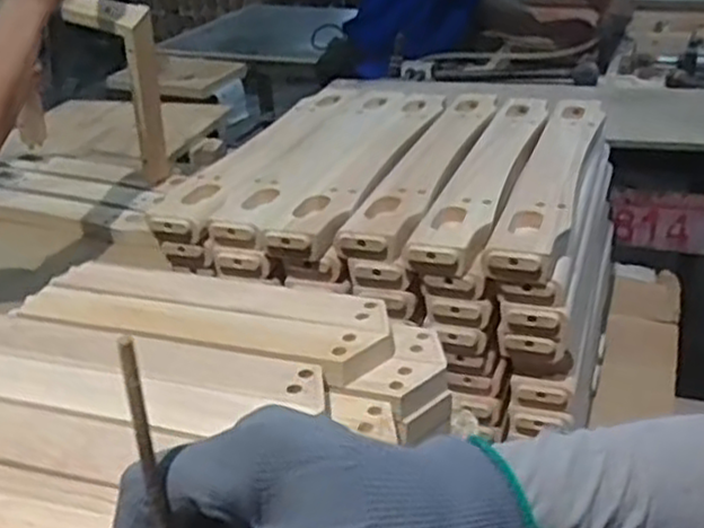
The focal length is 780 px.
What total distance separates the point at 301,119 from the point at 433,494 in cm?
91.1

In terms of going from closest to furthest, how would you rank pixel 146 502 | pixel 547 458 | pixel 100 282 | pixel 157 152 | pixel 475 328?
pixel 146 502
pixel 547 458
pixel 100 282
pixel 475 328
pixel 157 152

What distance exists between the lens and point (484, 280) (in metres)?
0.737

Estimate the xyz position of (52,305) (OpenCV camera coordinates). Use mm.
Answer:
(-232, 32, 622)

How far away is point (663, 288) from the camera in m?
1.244

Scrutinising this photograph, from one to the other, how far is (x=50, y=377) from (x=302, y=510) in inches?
13.62

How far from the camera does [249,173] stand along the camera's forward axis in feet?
3.109

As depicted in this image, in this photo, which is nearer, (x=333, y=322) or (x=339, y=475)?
(x=339, y=475)

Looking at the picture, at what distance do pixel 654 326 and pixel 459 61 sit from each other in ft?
2.936

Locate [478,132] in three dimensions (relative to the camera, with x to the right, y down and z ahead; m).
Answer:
(0.174, -0.179, 1.062)

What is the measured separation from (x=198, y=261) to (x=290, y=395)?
0.403 metres

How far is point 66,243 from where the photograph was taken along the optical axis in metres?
1.269

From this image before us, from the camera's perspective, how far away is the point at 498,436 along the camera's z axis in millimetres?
823

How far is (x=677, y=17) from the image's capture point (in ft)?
6.970

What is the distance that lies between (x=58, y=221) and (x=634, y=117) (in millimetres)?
1013

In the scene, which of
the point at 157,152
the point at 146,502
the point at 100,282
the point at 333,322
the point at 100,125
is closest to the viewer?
the point at 146,502

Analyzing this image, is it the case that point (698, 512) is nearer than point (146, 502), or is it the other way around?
point (146, 502)

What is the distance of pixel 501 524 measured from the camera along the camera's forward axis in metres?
0.257

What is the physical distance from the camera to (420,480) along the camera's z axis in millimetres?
256

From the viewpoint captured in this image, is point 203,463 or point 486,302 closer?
point 203,463

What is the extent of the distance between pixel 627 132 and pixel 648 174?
91 mm

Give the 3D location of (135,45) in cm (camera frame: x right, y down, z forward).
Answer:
(-35.9, -36.4, 133.1)

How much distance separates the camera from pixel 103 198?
1.428 m
